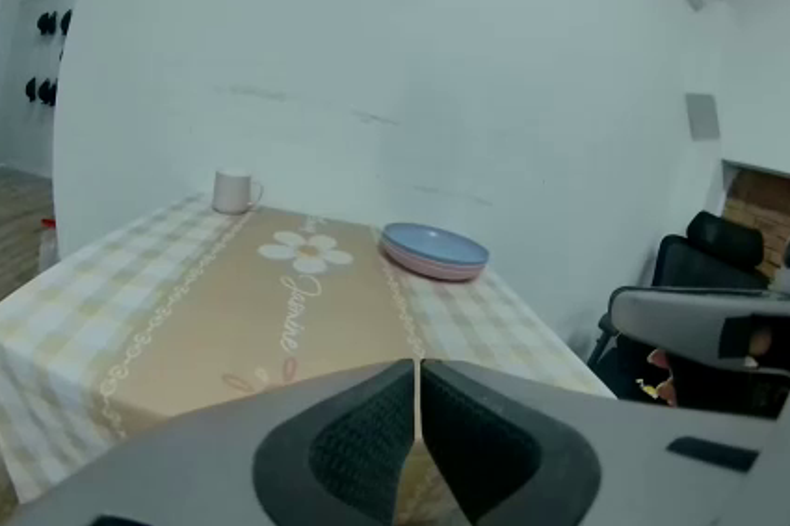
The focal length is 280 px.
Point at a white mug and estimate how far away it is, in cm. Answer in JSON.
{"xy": [233, 186], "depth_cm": 56.2}
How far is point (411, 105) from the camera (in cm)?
70.3
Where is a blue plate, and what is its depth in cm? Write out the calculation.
Location: (435, 246)
Edge pixels: (383, 231), (487, 257)
Apparent size = sqrt((487 - 383)^2 + (257 - 231)^2) = 107 px
Physical size: about 25.6 cm
Distance = focal length * physical size / apparent size = 280 * 25.6 / 107 = 67.0 cm
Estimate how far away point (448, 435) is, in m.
0.084
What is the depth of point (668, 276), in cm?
98.0
